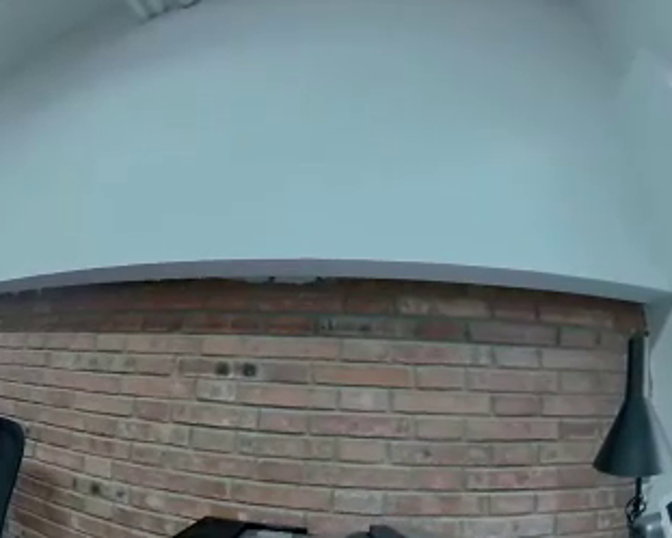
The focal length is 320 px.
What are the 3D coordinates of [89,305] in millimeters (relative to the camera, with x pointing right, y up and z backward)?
(-741, -68, -875)

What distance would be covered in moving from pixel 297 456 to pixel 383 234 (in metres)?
0.521

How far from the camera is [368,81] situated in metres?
0.905

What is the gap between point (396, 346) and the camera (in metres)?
0.715

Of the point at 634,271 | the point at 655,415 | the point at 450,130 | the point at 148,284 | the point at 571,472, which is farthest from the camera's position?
the point at 148,284

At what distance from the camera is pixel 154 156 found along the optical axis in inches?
34.69

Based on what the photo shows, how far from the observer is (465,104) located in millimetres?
839

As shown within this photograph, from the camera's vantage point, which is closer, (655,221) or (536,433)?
(536,433)

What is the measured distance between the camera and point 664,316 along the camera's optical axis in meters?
0.595

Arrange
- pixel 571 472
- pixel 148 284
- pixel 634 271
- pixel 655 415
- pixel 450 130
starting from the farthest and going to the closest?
pixel 148 284 > pixel 450 130 > pixel 634 271 > pixel 571 472 > pixel 655 415

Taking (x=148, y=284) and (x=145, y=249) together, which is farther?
(x=148, y=284)

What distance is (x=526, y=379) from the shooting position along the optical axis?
64.3 centimetres

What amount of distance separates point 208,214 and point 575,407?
0.977 meters

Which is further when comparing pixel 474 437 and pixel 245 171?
pixel 245 171

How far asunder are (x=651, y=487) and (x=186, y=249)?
1.290 meters

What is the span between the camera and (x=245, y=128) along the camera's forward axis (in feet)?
2.856

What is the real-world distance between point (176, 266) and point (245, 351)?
10.06 inches

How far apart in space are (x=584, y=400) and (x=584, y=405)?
11 mm

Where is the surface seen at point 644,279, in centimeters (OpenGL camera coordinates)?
(71.9, 2.6, -58.8)

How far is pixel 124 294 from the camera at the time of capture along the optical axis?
2.848 ft

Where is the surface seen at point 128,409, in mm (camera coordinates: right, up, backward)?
(-555, -332, -727)

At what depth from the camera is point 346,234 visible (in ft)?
2.281

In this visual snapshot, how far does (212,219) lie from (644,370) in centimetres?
93.4
